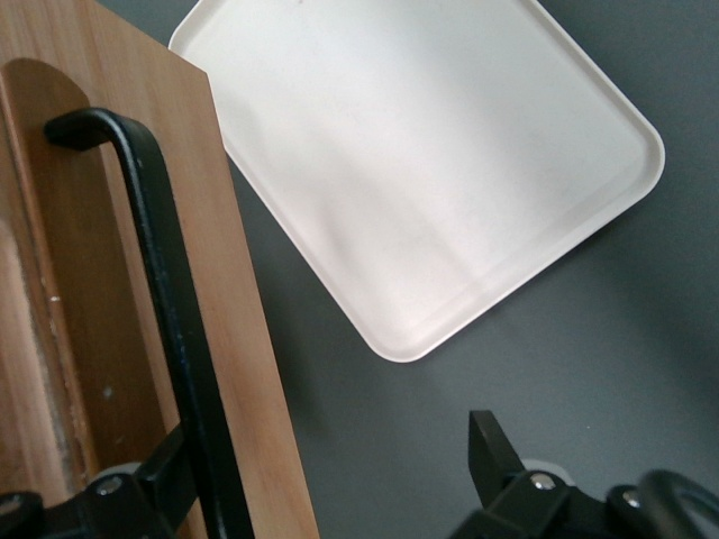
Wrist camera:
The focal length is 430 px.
- Given 7 cm, is the spot at pixel (94, 145) nearer the camera than that? Write 1 for yes and 0 for no.
= 0
- Distance of the handle located at (170, 293) from the lens, in centimetres? Number only.
= 11.8
- dist the handle located at (170, 293) to the spot at pixel (94, 145), in centimetres? Number only.
= 6.3
